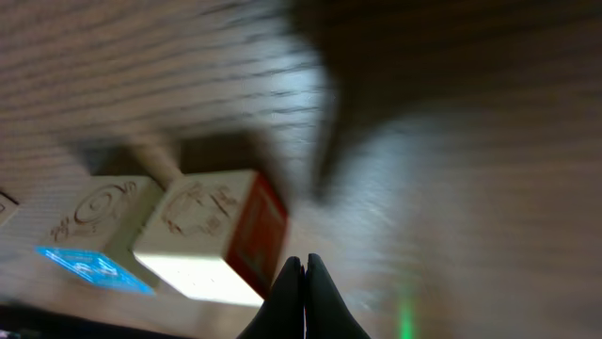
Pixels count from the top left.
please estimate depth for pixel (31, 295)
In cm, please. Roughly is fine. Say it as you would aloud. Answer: thirty-five centimetres
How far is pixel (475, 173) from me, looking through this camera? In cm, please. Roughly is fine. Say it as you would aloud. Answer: seven centimetres
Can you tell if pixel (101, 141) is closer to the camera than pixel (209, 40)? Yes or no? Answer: no
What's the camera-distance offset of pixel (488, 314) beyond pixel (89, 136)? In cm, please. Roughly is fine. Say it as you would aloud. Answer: four centimetres
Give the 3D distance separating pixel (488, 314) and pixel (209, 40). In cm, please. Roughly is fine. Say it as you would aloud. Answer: fifteen centimetres
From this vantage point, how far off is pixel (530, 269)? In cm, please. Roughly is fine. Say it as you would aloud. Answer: ten centimetres
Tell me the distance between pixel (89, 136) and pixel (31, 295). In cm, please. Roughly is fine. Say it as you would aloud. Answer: thirty-eight centimetres
